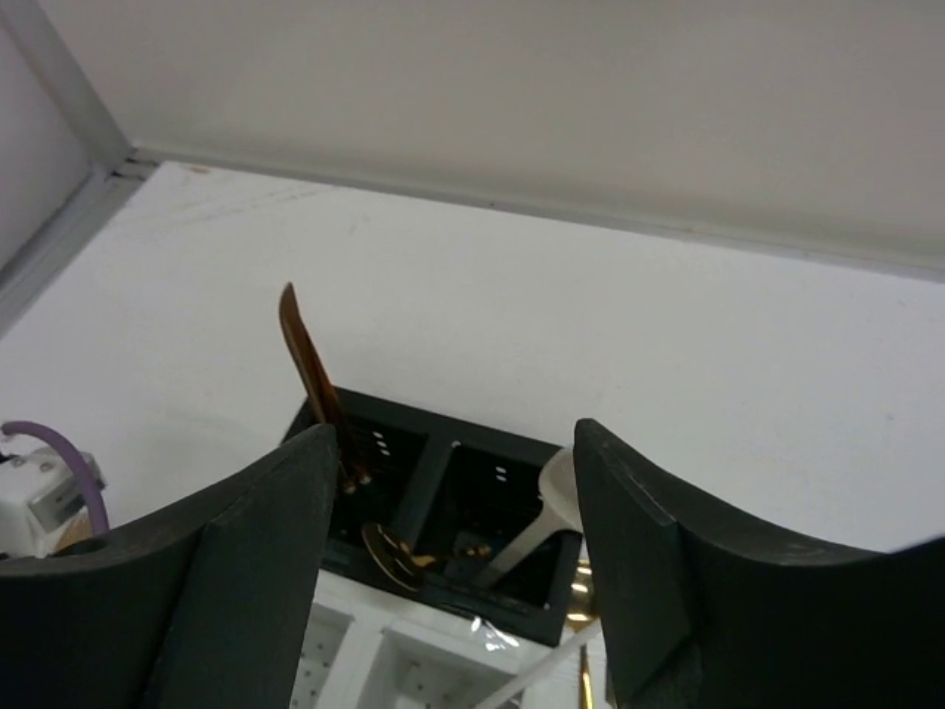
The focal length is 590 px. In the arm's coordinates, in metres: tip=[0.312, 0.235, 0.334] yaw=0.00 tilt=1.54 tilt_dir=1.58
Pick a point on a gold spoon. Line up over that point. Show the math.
Gold spoon: pixel (582, 609)
Where the gripper would land: (490, 617)
Gap right in the image ≈ 0.057 m
Gap up in the image ≈ 0.035 m
Image right, in the arm's axes = (cos(yaw), sin(yaw)) = (cos(0.00), sin(0.00)) = (1.000, 0.000)
Image up, in the arm's axes = (-sin(yaw), cos(yaw)) = (0.000, 1.000)
Move = gap right · image right + gap up · image up = 0.057 · (1.000, 0.000) + 0.035 · (0.000, 1.000) = (0.057, 0.035) m
Goal = tip + move = (0.312, 0.235) + (0.057, 0.035) = (0.369, 0.270) m
Length of the move = √(0.057² + 0.035²) = 0.067 m
Lined up to begin with (within 0.02 m)? 0.067 ≥ 0.02, so no
